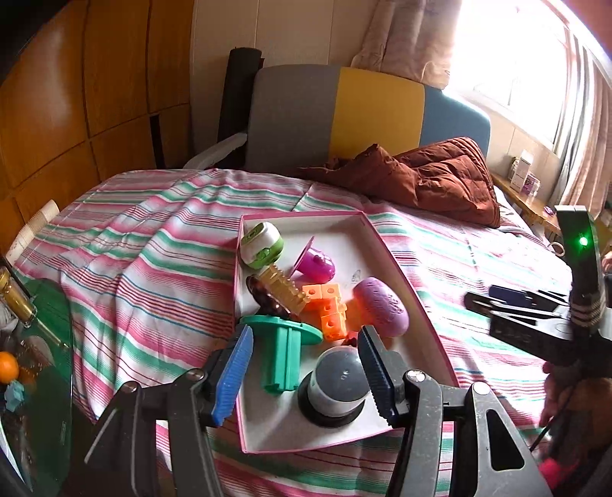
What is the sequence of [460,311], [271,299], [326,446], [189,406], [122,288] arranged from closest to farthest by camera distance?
[189,406] < [326,446] < [271,299] < [122,288] < [460,311]

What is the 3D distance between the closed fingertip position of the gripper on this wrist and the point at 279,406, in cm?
9.4

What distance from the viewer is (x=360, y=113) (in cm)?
78.9

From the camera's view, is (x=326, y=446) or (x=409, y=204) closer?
(x=326, y=446)

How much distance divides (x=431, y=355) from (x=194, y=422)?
0.221 metres

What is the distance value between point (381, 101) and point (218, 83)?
2.971 ft

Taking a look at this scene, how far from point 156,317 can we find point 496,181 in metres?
1.462

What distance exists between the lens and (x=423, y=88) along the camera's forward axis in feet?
2.245

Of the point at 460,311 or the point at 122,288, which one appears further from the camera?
the point at 460,311

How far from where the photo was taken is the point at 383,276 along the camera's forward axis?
11.38 inches

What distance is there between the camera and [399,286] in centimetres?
26.2

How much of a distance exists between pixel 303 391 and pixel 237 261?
156 mm

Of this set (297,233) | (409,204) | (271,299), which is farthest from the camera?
(409,204)

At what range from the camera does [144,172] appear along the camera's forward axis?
55.6 cm

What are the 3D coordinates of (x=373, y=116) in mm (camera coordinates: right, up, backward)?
(281, 617, -784)

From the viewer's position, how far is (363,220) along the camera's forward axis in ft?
1.139

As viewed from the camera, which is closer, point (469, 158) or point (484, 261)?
point (484, 261)

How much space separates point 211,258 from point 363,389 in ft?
0.838

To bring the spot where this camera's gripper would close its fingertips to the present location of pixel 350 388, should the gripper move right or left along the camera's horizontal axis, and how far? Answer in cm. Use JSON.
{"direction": "right", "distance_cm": 2.9}

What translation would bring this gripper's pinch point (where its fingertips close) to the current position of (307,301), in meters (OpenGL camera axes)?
(0.003, 0.003, -0.085)

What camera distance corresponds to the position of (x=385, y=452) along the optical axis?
0.475ft

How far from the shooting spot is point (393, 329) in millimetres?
214

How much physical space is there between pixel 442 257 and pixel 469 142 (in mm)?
540

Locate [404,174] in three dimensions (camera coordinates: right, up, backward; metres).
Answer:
(0.204, 0.190, -0.421)

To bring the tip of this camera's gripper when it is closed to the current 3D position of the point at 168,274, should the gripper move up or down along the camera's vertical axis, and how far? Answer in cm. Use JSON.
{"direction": "up", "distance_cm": 2.5}

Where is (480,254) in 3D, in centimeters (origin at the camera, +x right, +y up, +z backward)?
(35.2, 2.6, -37.1)

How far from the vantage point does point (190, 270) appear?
285mm
